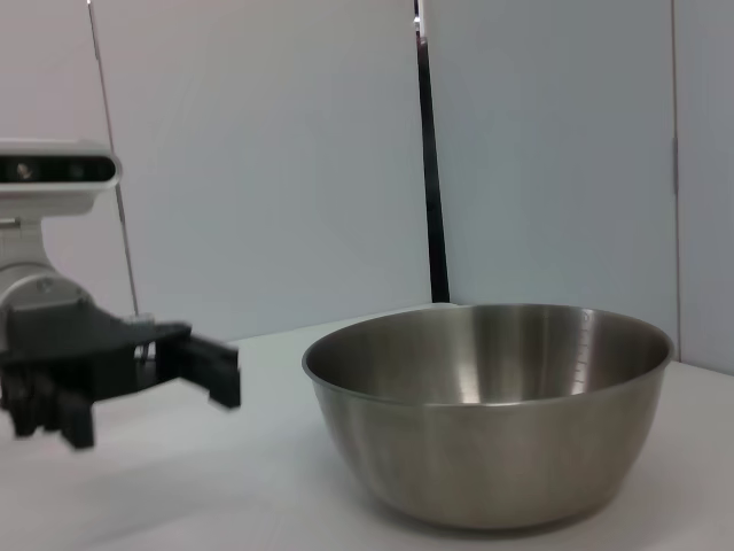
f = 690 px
**Need the closer of the spot at pixel (x=294, y=154) and the bowl seen at (x=487, y=414) to the camera.**
The bowl seen at (x=487, y=414)

